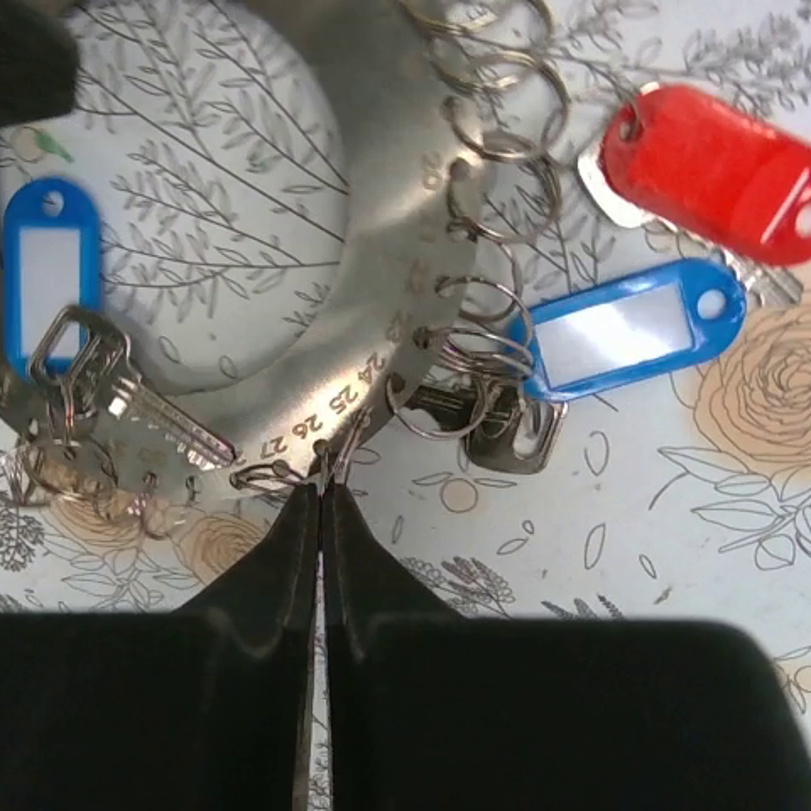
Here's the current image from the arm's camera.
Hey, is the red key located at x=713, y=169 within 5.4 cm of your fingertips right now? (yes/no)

no

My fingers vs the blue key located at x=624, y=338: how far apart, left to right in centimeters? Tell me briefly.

Best guess: 6.4 cm right.

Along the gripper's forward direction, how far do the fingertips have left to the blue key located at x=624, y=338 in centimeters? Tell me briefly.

2.1 cm or so.

